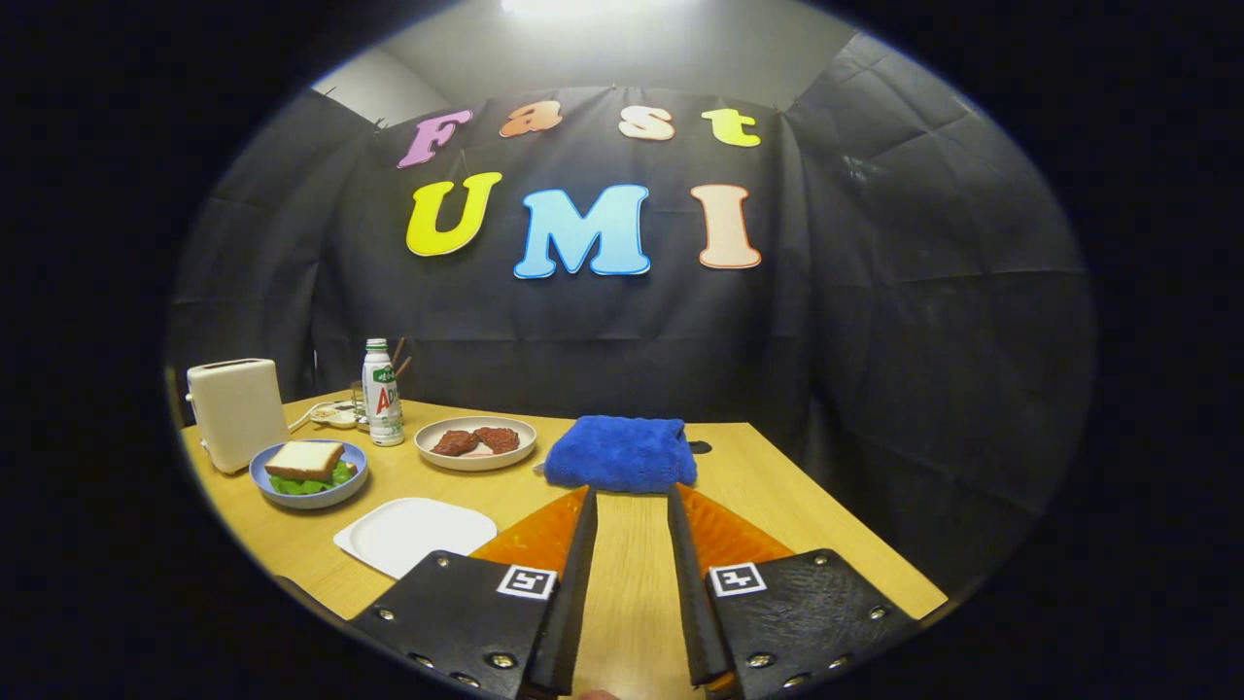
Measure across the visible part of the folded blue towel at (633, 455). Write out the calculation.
Real span ≈ 18.1 cm
Edge pixels: (549, 451), (693, 458)
Apparent span = sqrt((693 - 549)^2 + (458 - 451)^2) = 144 px
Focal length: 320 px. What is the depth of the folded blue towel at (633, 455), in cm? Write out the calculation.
Depth = focal length * real span / apparent span = 320 * 18.1 / 144 = 40.2 cm
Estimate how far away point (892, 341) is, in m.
0.50
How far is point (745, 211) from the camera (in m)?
0.72
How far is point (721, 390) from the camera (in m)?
0.76
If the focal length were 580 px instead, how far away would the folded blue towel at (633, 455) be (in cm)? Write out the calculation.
Depth = focal length * real span / apparent span = 580 * 18.1 / 144 = 72.9 cm
